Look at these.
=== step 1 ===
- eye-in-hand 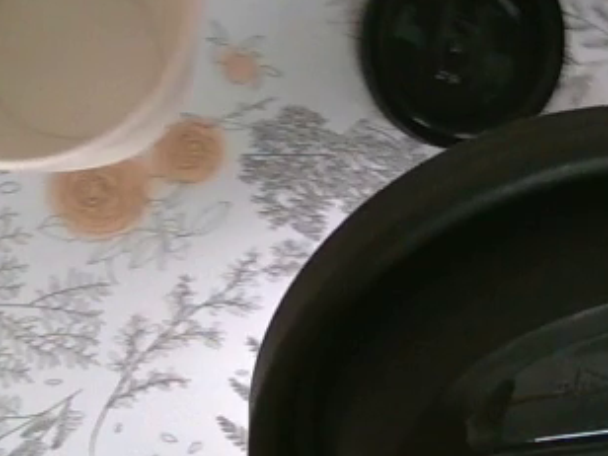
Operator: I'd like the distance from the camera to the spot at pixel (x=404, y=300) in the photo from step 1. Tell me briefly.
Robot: Somewhere near 8.2 centimeters.
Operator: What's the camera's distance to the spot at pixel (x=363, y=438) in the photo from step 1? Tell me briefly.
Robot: It's 7.9 centimeters away.
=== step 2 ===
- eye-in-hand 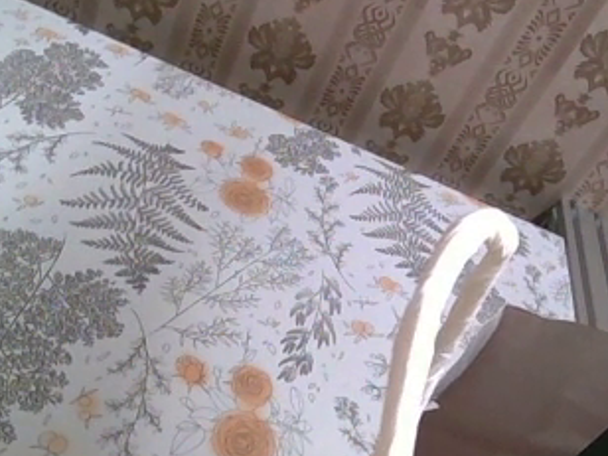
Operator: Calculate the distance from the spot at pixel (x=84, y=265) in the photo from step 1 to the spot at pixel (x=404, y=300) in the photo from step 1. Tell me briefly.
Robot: approx 27.5 centimeters
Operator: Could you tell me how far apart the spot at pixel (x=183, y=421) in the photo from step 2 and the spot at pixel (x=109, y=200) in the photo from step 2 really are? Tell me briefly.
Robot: Roughly 18.1 centimeters.
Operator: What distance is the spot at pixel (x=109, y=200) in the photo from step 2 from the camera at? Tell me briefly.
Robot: It's roughly 55.5 centimeters from the lens.
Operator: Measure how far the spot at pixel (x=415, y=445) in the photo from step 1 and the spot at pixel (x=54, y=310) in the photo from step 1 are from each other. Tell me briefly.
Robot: Straight line: 28.5 centimeters.
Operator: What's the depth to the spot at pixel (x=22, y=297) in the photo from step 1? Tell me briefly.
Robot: Somewhere near 33.3 centimeters.
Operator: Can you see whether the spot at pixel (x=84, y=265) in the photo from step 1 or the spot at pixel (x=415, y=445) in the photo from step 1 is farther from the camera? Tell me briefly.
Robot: I'd go with the spot at pixel (x=84, y=265) in the photo from step 1.
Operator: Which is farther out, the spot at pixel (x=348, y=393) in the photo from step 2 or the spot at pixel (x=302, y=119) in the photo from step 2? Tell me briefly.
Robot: The spot at pixel (x=302, y=119) in the photo from step 2, by depth.
